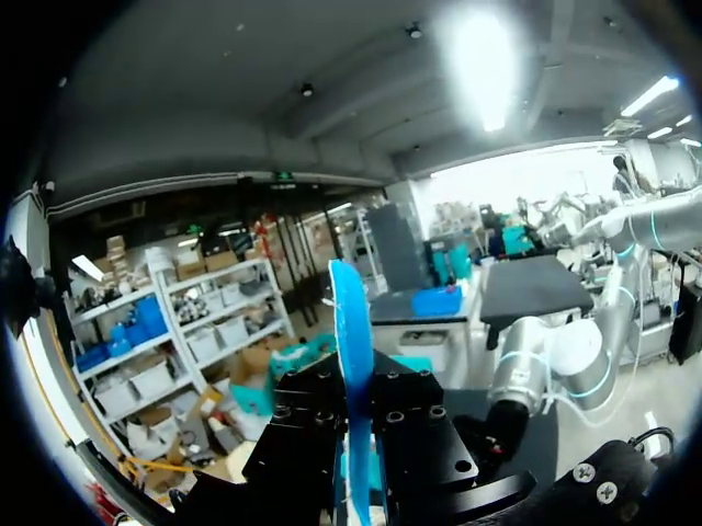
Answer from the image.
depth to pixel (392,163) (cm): 564
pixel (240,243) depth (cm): 225
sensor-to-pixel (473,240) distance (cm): 532
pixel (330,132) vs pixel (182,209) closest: pixel (182,209)
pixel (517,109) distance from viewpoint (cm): 276
